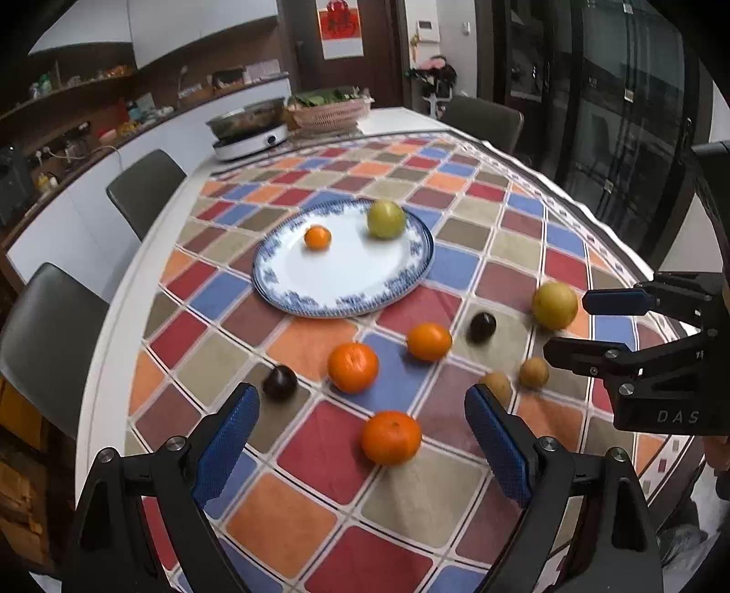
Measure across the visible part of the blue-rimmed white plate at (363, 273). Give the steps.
Physical size ~ 21.4 cm
Opposite edges: (253, 269), (434, 248)
Apparent size = sqrt((434 - 253)**2 + (269 - 248)**2) = 182 px
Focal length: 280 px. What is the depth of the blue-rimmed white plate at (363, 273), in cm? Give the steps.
Distance = focal length * physical size / apparent size = 280 * 21.4 / 182 = 32.9 cm
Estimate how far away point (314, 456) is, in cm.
18.9
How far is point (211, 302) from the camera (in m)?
0.307
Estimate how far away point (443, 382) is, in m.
0.219
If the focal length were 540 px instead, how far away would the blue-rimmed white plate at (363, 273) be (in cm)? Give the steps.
Distance = focal length * physical size / apparent size = 540 * 21.4 / 182 = 63.5 cm
